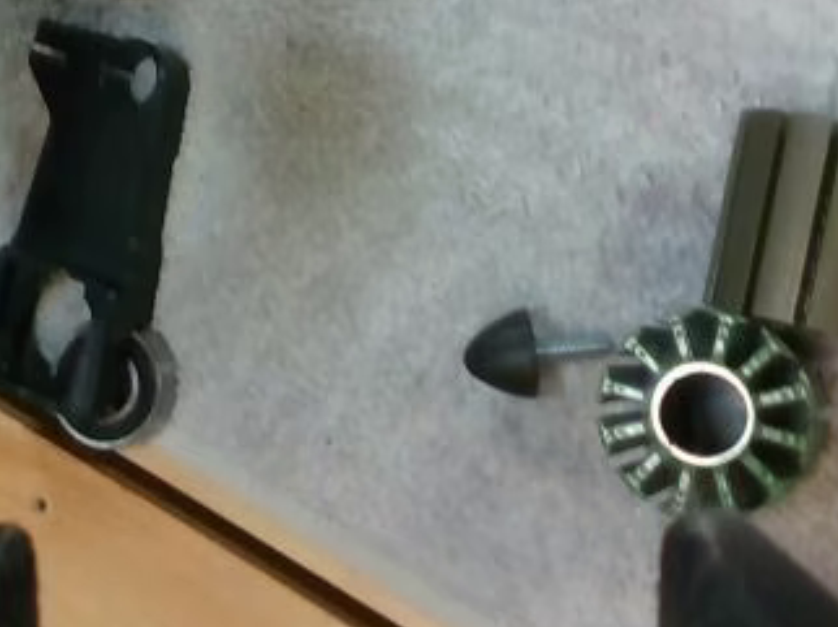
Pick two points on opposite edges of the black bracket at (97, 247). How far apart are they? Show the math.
Real size ≈ 9.7 cm
Edges: (59, 425), (143, 39)
Apparent size = √((143 - 59)² + (425 - 39)²) = 395 px
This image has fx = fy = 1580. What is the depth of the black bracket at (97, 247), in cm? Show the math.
Depth = focal length · real size / apparent size = 1580 · 9.7 / 395 = 38.8 cm
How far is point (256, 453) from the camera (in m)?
0.376
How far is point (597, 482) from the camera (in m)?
0.344
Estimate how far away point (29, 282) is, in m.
0.396
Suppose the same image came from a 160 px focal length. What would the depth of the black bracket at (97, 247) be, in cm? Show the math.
Depth = focal length · real size / apparent size = 160 · 9.7 / 395 = 3.9 cm
